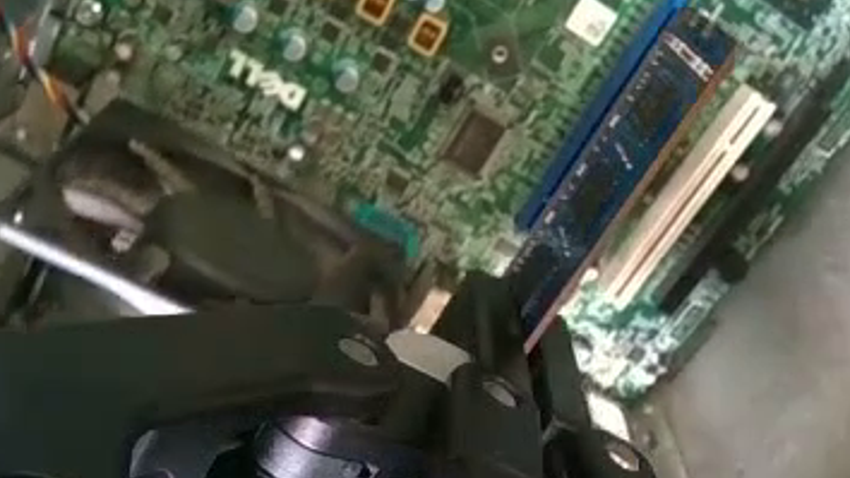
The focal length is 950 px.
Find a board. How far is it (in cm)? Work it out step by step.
Pixel: (635, 133)
Opposite edges: (519, 306), (708, 23)
Apparent size = √((708 - 519)² + (306 - 23)²) = 340 px
Actual size ≈ 5.0 cm
Depth = focal length × actual size / apparent size = 950 × 5.0 / 340 = 14.0 cm
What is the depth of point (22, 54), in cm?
26.4
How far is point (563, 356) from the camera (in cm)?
14.5
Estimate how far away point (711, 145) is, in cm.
31.6
